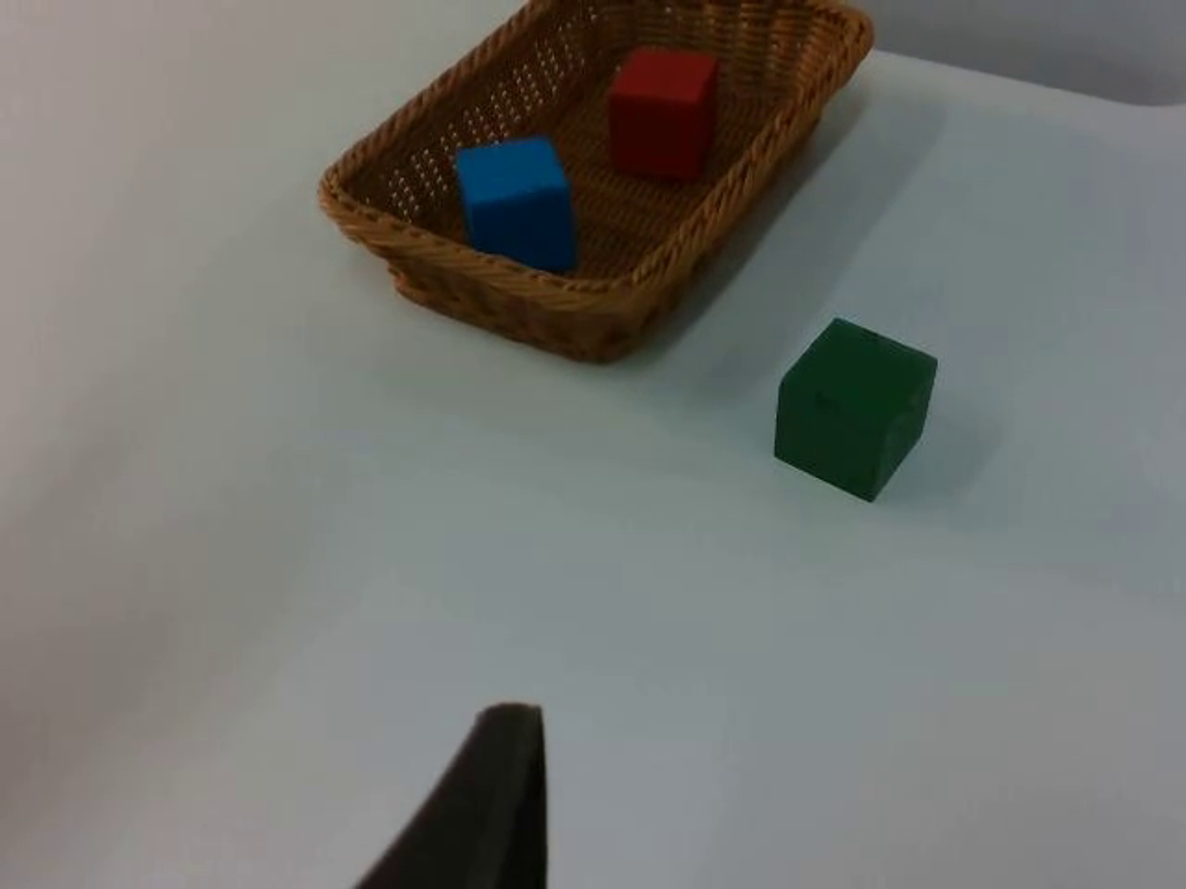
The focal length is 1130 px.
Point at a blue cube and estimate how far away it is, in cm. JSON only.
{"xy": [516, 195], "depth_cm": 55.0}
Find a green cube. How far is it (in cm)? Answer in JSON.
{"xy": [855, 399], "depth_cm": 46.7}
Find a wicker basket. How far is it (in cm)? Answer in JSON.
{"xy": [538, 75], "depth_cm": 67.4}
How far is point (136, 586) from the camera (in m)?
0.487
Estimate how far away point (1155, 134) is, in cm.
65.6
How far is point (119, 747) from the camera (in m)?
0.437
